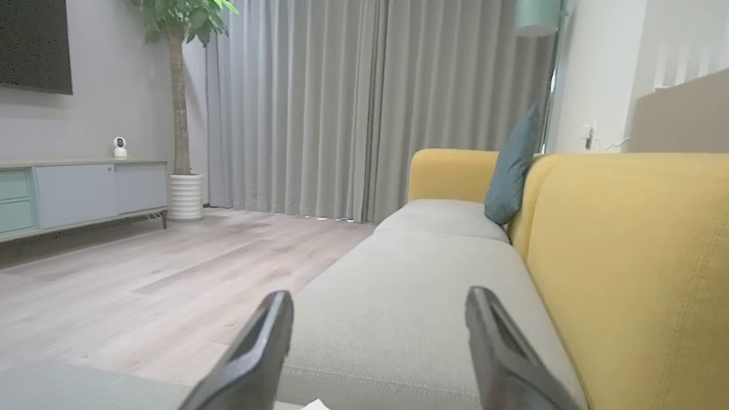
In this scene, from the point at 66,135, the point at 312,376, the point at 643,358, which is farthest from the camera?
the point at 66,135

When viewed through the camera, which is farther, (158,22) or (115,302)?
(158,22)

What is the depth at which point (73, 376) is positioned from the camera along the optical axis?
20.46 inches

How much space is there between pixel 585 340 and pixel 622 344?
149mm

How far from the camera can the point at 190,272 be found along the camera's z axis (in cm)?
215.6

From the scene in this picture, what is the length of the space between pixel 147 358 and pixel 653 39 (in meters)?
2.028

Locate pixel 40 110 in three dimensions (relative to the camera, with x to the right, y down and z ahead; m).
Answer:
(-1.913, -0.556, 2.641)

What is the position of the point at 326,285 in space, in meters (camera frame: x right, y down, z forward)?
(-0.085, 0.178, 0.934)

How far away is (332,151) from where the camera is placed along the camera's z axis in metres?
4.000

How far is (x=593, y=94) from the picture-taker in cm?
221.2

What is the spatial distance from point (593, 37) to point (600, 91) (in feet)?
1.487

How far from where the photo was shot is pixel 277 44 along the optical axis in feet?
13.296

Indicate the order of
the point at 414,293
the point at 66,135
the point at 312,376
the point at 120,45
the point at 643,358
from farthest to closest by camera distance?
the point at 120,45, the point at 66,135, the point at 414,293, the point at 312,376, the point at 643,358

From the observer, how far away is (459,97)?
12.177 feet

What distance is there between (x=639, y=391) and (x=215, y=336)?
4.253ft

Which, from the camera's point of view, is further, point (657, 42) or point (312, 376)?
point (657, 42)

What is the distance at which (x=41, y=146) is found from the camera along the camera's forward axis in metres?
2.649

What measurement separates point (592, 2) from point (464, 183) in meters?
1.208

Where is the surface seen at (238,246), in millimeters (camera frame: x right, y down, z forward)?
(-812, 271, 2792)

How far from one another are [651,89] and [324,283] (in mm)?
1445

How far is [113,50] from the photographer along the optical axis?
3.154 m

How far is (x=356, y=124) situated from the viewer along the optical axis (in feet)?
12.794

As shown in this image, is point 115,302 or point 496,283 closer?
point 496,283
